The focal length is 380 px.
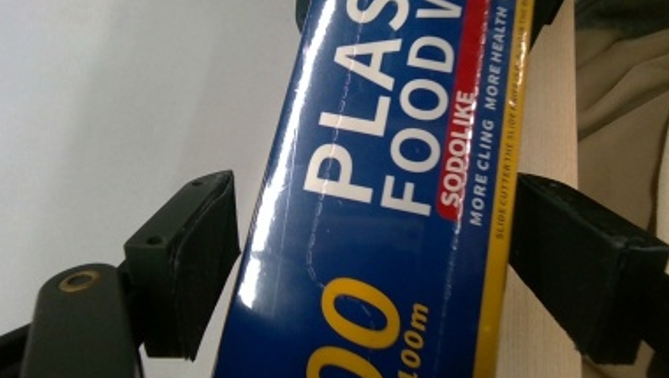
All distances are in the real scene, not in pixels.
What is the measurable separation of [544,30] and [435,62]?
202 mm

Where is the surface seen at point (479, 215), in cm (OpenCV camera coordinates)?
(2.9, 0.5, 7.6)

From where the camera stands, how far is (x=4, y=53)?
0.658ft

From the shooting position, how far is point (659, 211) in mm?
194

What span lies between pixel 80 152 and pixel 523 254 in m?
0.20

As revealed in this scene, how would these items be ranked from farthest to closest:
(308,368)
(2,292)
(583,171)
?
1. (583,171)
2. (2,292)
3. (308,368)

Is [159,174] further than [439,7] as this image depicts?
Yes

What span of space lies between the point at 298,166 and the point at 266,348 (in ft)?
0.11

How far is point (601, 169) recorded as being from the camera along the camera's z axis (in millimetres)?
215

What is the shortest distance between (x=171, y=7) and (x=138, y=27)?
2.1 cm

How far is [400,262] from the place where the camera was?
6.9 cm

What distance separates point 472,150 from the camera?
0.08 metres

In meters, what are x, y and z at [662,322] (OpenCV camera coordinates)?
(0.055, 0.022, 0.064)

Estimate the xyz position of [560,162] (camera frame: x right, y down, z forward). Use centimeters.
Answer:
(12.6, -1.5, 21.3)

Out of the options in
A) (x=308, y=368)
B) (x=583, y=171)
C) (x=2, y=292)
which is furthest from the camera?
(x=583, y=171)

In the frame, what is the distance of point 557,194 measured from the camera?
0.274 feet

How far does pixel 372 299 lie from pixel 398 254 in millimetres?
11

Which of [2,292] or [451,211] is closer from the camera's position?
[451,211]

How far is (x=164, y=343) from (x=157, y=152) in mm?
139

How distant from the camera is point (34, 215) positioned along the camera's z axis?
0.590 feet

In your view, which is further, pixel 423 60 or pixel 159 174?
pixel 159 174

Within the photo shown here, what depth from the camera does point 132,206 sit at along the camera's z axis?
18.2cm

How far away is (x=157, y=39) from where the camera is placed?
20.7 cm
